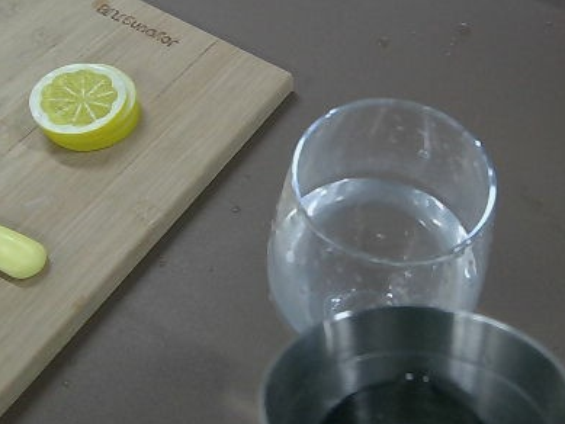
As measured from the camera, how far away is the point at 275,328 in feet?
1.263

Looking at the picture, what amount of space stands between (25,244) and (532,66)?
0.371m

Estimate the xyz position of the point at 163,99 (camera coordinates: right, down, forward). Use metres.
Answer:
(-0.079, -0.075, 0.456)

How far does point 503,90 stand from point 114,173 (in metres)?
0.279

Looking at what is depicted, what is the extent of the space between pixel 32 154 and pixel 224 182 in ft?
0.385

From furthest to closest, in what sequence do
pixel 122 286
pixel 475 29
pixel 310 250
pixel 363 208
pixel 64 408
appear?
pixel 475 29 > pixel 122 286 > pixel 64 408 > pixel 363 208 > pixel 310 250

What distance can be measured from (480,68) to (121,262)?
0.961ft

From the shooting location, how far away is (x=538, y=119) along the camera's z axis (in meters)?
0.467

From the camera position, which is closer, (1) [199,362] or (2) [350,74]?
(1) [199,362]

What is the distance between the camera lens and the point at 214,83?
465 mm

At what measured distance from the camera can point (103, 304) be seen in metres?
0.394

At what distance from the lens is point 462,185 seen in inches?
8.84

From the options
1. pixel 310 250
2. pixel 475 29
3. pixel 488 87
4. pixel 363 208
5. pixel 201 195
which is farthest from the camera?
pixel 475 29

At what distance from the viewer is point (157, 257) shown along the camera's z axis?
41.0 centimetres

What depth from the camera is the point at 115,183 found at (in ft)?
1.375

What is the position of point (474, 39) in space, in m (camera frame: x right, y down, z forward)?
(0.150, -0.135, 0.512)

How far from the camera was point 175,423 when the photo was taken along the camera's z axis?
0.358 metres

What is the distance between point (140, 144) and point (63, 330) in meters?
0.125

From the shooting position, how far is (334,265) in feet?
0.693

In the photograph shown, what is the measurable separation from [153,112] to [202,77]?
4.4 cm

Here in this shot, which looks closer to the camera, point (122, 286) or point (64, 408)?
point (64, 408)

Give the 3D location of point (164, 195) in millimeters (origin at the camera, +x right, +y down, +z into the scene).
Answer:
(-70, -10, 415)

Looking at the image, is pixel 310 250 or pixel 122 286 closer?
pixel 310 250
